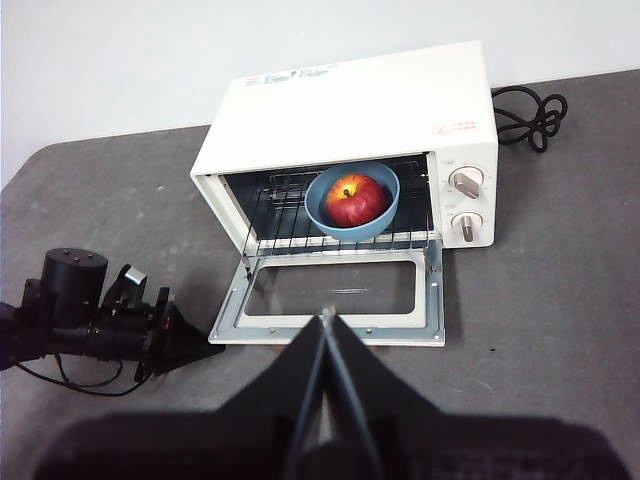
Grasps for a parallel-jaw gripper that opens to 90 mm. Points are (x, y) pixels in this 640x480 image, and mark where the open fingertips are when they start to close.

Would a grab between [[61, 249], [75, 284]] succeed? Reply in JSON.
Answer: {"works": true}

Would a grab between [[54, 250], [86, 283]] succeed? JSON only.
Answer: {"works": true}

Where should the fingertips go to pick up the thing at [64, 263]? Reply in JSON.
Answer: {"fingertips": [[63, 242], [69, 293]]}

